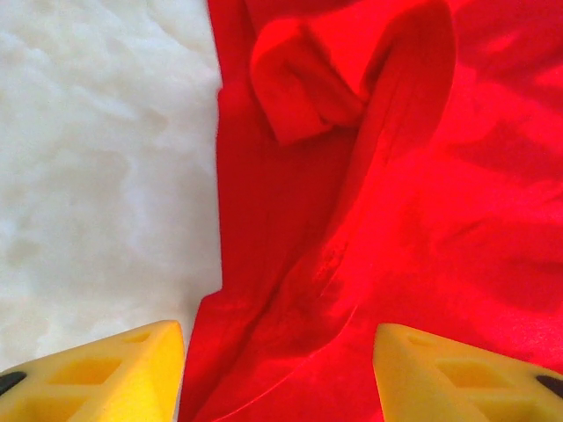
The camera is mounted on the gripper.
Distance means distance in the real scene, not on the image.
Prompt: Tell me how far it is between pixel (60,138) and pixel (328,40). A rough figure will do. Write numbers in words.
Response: Twelve centimetres

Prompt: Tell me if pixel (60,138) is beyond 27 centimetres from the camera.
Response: No

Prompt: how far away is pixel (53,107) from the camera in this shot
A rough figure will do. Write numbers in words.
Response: Fifteen centimetres

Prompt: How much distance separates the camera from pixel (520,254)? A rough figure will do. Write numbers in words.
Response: Sixteen centimetres

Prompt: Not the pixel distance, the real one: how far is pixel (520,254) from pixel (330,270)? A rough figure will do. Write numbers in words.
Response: Nine centimetres

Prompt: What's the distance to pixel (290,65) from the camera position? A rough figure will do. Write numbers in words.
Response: Fourteen centimetres

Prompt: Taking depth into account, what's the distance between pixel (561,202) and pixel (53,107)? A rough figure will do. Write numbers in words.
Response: Twenty-four centimetres

